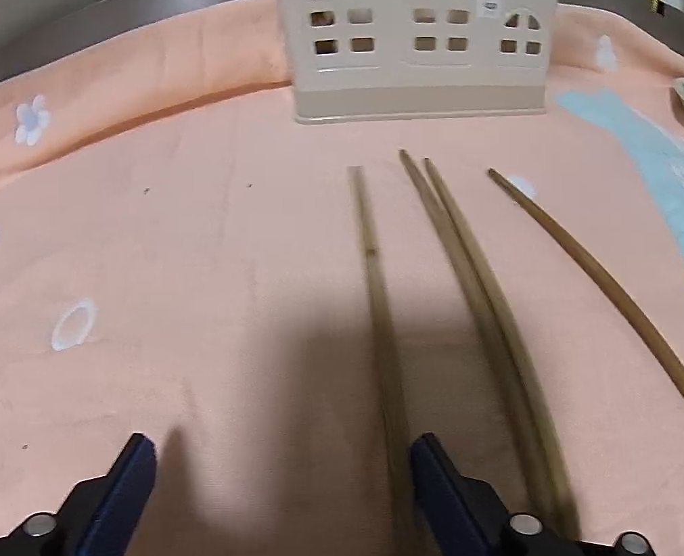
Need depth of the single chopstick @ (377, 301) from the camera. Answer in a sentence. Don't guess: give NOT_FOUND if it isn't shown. Along the camera's viewing axis, the single chopstick @ (377, 301) is 16.0 centimetres out.
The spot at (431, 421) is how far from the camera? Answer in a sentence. The range from the camera to the spot at (431, 421) is 12.6 centimetres.
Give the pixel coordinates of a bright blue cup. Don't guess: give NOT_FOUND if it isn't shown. NOT_FOUND
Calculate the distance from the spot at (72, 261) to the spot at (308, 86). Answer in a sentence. A straight line from the spot at (72, 261) to the spot at (308, 86) would be 17.8 centimetres long.
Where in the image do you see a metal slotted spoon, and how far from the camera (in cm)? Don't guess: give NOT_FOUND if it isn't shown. NOT_FOUND
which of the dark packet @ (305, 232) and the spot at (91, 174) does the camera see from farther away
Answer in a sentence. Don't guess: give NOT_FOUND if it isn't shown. NOT_FOUND
